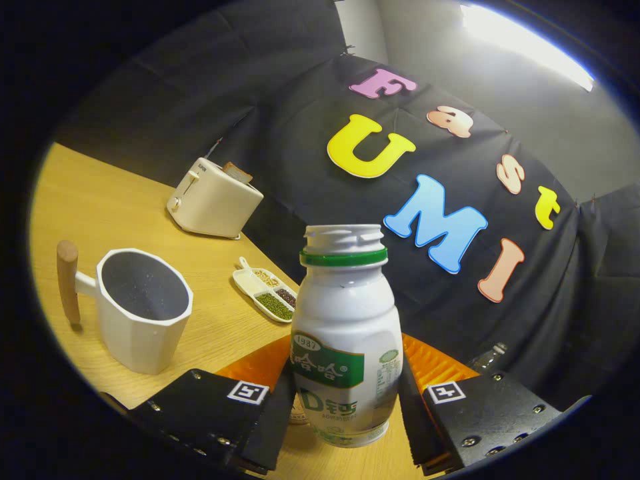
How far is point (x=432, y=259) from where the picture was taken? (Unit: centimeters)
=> It's 66.0 cm away.
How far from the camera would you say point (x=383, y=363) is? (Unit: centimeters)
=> I'd say 8.0 cm.
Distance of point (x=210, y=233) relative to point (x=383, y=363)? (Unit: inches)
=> Close to 19.8 in.
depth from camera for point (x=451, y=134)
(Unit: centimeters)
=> I'd estimate 67.4 cm.
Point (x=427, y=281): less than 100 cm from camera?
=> yes
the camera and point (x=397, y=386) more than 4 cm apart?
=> yes
